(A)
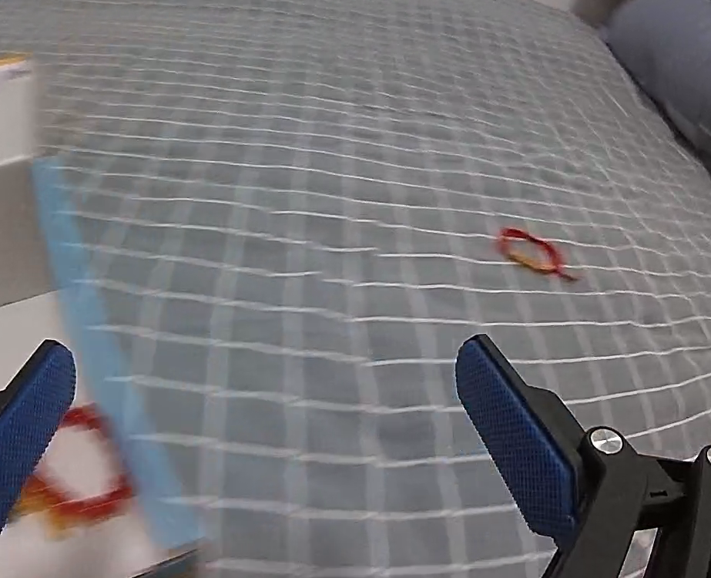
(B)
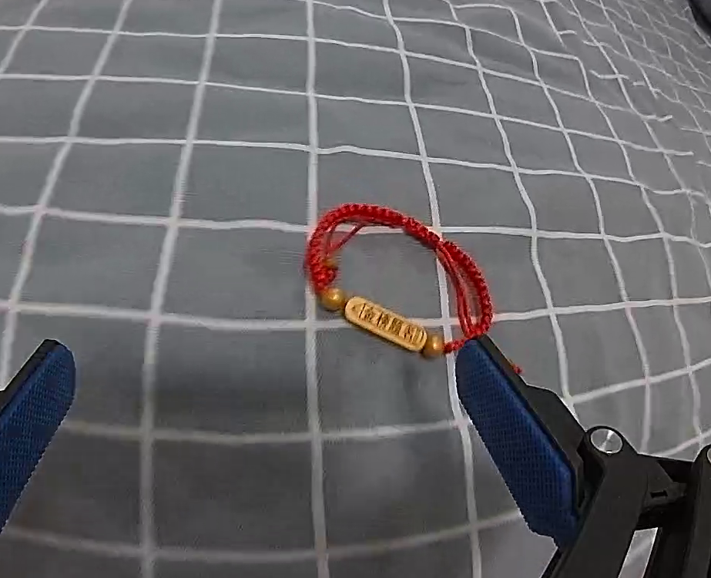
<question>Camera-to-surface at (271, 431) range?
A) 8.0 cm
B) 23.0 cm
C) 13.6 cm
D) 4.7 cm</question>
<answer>C)</answer>
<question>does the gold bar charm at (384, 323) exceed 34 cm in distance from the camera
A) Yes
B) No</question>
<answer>B)</answer>
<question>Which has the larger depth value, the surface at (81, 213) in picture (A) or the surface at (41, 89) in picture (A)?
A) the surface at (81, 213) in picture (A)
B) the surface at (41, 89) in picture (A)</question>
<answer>B)</answer>
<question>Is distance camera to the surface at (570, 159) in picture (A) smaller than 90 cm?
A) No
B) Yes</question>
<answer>B)</answer>
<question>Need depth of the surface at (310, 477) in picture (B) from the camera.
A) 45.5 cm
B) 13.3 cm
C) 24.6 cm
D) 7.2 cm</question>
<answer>B)</answer>
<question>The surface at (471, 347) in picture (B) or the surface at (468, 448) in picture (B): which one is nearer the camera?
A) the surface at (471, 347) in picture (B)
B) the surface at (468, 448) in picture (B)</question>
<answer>A)</answer>
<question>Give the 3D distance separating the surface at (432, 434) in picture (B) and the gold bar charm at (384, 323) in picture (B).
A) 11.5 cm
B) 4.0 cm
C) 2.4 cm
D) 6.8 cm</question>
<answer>B)</answer>
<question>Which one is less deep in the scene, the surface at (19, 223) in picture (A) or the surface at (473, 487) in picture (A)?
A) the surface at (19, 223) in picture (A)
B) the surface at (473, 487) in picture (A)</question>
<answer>A)</answer>
